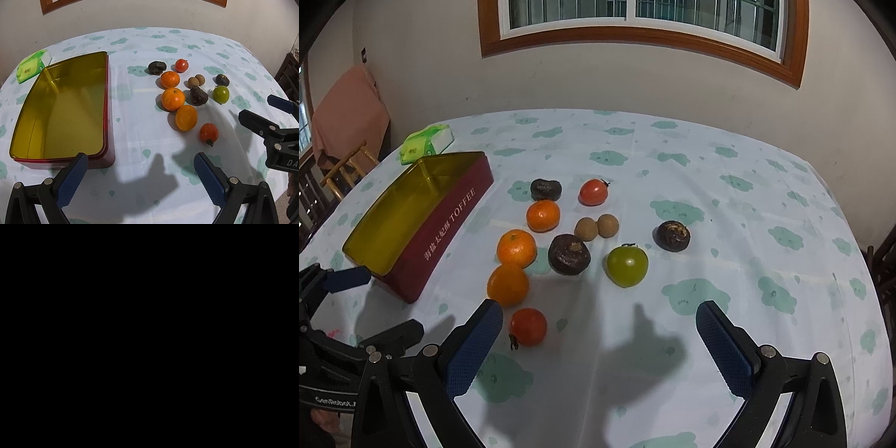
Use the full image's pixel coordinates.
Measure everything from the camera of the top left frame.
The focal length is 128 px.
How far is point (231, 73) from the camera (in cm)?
30.0
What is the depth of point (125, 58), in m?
0.32
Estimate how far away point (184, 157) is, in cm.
17.1
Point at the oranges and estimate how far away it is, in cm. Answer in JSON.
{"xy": [173, 98], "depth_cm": 19.8}
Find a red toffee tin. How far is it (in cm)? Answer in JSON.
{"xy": [63, 108], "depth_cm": 22.2}
